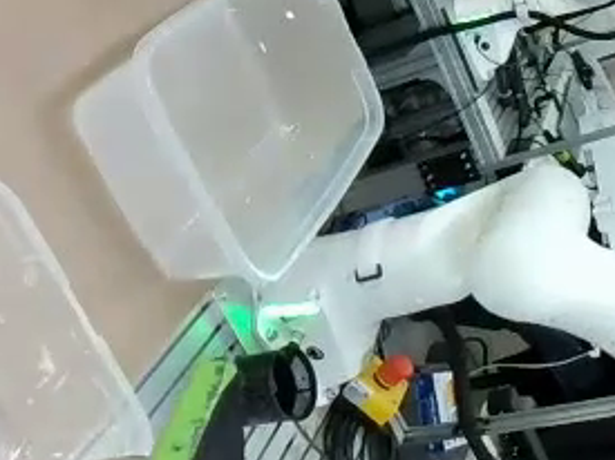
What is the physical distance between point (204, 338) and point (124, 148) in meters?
0.36

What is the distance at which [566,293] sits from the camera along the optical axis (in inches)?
31.18

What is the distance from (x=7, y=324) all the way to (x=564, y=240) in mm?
550

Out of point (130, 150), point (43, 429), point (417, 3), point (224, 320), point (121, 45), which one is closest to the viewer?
point (43, 429)

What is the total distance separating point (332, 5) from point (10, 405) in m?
0.69

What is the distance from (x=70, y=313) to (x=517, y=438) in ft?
2.84

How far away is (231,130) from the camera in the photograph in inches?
31.12

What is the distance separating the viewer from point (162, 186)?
58.9 cm

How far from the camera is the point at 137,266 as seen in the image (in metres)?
0.65

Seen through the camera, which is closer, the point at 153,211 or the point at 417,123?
the point at 153,211

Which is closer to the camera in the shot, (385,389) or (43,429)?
(43,429)

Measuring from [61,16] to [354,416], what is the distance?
0.67m

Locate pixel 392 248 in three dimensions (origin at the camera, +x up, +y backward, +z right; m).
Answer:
(-0.021, -0.891, 0.093)

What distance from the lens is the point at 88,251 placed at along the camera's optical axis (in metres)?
0.60

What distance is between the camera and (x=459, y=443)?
1.18 m

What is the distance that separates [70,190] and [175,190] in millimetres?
88

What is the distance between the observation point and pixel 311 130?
2.998 ft

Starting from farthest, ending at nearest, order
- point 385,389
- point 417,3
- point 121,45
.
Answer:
point 417,3
point 385,389
point 121,45

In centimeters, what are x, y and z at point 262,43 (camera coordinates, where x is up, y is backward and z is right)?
(20.2, -86.9, -5.1)

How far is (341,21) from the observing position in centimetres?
103.2

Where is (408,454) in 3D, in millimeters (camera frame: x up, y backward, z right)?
(-328, -1146, 141)

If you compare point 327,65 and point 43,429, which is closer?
point 43,429

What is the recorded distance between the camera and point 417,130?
218.4 cm
